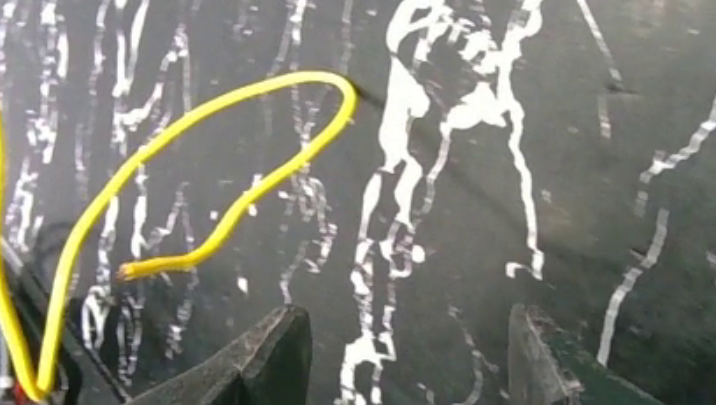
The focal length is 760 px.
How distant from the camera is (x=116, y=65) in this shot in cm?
39.1

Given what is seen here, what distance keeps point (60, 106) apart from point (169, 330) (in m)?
0.181

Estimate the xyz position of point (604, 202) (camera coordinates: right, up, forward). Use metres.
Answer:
(0.056, 0.000, 0.167)

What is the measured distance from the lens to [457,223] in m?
0.204

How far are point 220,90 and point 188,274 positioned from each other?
7.8cm

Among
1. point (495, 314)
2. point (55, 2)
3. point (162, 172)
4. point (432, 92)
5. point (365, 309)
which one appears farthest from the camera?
point (55, 2)

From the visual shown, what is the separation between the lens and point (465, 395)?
20.0cm

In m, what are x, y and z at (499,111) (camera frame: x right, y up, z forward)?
(0.036, 0.023, 0.193)

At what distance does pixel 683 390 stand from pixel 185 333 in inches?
8.94

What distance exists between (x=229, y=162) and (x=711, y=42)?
0.196m

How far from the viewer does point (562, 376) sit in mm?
97

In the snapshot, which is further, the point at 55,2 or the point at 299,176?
the point at 55,2

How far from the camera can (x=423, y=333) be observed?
21.3 cm

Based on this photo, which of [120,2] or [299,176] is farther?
[120,2]

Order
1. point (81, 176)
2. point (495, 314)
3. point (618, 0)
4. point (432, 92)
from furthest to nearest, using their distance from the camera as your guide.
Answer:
point (81, 176) → point (432, 92) → point (495, 314) → point (618, 0)

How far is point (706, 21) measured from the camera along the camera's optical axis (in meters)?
0.149

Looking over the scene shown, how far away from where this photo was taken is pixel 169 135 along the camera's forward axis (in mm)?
341

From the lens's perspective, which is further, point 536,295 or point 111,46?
point 111,46

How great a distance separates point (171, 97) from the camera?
0.344m

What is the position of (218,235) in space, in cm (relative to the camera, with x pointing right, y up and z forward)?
(-5.3, -1.3, 30.0)

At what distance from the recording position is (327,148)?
25.1cm

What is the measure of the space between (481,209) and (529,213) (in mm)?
16

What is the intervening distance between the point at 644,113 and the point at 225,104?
18.4 cm
